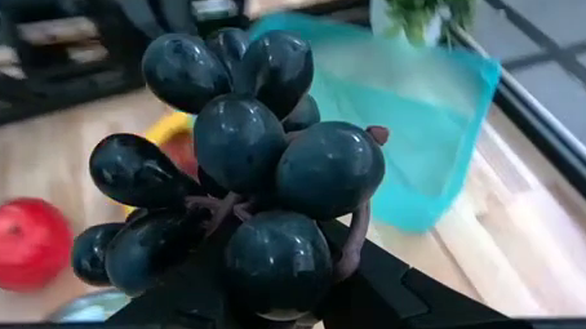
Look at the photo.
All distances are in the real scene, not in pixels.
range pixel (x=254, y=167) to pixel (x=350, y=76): 43.9 cm.
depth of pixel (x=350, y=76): 50.8 cm.
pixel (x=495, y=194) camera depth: 40.6 cm.
